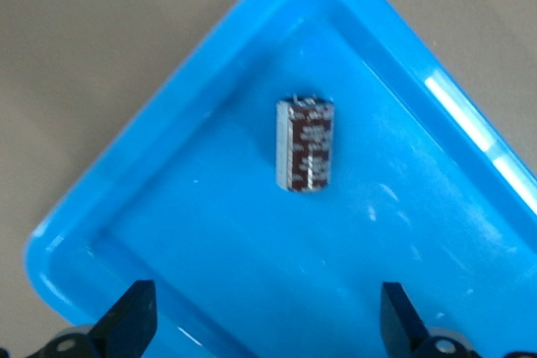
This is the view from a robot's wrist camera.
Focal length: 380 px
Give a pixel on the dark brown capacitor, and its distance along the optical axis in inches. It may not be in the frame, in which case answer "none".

(305, 145), 7 in

